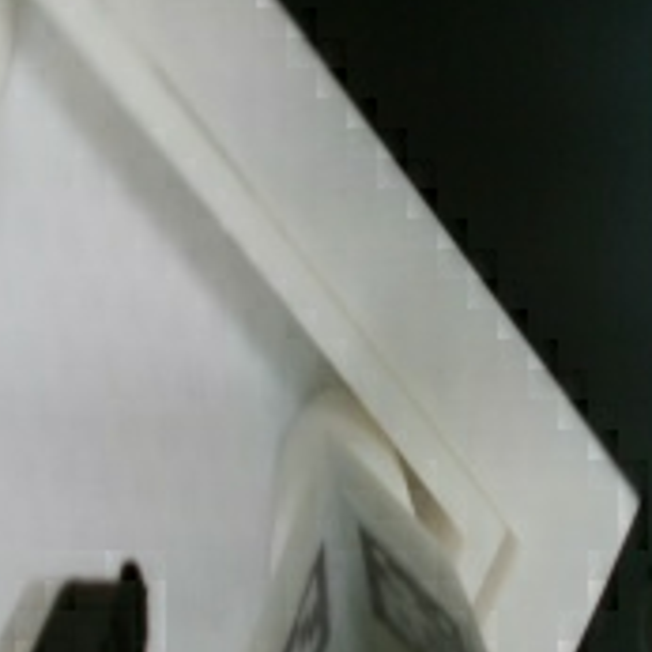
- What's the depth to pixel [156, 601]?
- 0.156 m.
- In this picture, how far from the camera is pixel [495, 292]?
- 0.151 m.
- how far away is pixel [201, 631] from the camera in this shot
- 0.157 m.
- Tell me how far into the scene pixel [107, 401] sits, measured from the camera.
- 0.149 m.
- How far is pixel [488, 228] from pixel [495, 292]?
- 0.010 m.
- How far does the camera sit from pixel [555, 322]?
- 0.152 m.
